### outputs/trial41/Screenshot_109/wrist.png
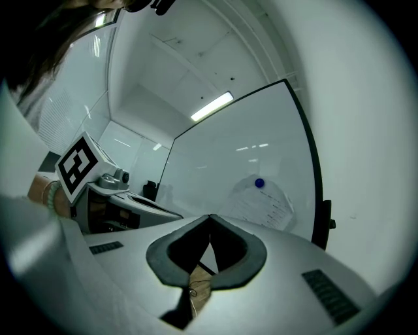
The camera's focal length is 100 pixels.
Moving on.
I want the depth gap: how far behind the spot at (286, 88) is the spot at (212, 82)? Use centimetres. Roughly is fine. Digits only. 141
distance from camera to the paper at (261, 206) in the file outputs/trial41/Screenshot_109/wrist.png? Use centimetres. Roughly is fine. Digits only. 27
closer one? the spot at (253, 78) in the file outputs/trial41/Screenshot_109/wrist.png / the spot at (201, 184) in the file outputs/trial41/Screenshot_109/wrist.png spot at (201, 184) in the file outputs/trial41/Screenshot_109/wrist.png
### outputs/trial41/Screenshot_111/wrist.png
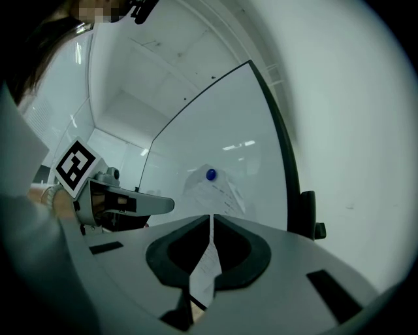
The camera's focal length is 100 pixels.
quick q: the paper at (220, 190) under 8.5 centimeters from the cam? No
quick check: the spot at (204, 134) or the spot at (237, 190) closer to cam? spot at (237, 190)
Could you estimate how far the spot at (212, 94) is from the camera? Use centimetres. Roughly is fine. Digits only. 39
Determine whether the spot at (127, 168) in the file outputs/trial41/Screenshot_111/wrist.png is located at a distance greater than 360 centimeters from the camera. No
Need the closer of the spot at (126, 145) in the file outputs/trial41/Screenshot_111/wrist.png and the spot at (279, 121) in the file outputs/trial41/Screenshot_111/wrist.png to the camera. spot at (279, 121) in the file outputs/trial41/Screenshot_111/wrist.png
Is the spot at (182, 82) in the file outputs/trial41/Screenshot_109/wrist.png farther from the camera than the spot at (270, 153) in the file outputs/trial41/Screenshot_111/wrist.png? Yes
